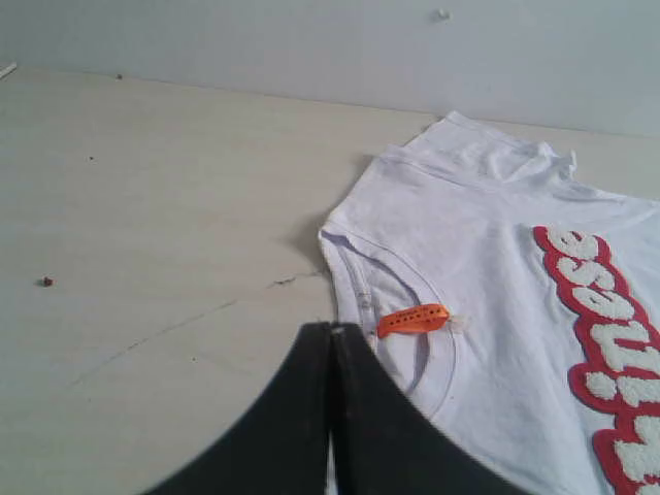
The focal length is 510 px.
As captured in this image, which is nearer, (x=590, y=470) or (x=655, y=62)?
(x=590, y=470)

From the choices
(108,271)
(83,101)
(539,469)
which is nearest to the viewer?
(539,469)

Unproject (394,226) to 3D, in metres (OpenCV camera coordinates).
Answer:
(0.060, 0.001, 0.455)

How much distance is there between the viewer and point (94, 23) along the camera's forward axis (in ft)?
1.975

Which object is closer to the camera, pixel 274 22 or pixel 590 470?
pixel 590 470

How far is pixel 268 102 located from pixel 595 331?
0.446 meters

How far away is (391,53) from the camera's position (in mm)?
625

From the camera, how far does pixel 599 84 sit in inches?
25.63

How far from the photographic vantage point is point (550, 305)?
39.3 cm

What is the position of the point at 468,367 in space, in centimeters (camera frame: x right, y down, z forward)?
(9.2, 9.3, 33.2)

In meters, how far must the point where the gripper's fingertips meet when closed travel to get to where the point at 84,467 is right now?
0.204

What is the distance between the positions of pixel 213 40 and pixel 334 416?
593 mm

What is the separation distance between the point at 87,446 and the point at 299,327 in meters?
0.140

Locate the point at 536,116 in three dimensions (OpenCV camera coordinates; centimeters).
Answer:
(27.7, -14.5, 67.9)

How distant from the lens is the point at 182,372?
1.008 feet

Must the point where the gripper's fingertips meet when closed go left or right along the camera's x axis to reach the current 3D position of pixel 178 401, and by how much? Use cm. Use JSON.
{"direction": "left", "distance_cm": 8.7}

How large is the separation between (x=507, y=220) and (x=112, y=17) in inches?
19.58

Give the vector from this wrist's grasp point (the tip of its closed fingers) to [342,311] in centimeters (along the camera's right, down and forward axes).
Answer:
(0.9, 3.0, 24.1)

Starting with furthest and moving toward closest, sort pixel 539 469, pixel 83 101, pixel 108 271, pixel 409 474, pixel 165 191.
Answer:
1. pixel 83 101
2. pixel 165 191
3. pixel 108 271
4. pixel 539 469
5. pixel 409 474

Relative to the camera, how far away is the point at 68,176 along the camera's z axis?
1.499ft

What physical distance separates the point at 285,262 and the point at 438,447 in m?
0.332

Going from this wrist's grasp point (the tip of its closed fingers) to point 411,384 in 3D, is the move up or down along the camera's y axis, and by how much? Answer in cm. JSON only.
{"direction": "down", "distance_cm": 6.6}

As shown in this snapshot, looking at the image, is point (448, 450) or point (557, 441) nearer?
point (448, 450)

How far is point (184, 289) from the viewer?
363 millimetres

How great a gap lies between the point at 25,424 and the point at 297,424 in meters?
0.261

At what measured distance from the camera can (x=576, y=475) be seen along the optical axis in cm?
28.0

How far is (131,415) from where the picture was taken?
28.2cm
